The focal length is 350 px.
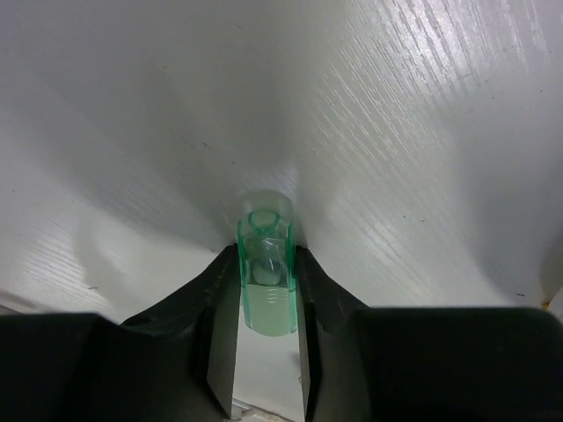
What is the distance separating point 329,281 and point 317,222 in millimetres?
36

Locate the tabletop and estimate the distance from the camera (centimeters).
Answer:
[422, 133], 10.3 centimeters

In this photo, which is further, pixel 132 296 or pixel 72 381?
pixel 132 296

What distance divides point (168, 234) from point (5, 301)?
0.12 m

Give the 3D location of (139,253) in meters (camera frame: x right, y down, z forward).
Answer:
(-0.065, 0.019, 0.153)

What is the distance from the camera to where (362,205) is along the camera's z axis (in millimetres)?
125

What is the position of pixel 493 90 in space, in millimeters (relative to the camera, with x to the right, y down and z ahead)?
(57, -33, 93)

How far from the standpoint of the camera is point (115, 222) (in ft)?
0.45

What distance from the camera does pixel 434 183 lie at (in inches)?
4.59

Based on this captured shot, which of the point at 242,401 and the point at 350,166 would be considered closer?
the point at 350,166

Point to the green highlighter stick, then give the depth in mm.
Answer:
(266, 294), 144 mm

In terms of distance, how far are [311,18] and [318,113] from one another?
0.03m

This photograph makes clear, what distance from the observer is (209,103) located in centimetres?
10.0

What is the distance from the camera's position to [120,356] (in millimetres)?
43

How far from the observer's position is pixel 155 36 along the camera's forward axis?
0.285 feet

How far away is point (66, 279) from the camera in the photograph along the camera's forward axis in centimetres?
17.1

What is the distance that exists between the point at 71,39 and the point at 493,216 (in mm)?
145

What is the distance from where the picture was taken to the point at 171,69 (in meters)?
0.09

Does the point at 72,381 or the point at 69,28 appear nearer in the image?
the point at 72,381
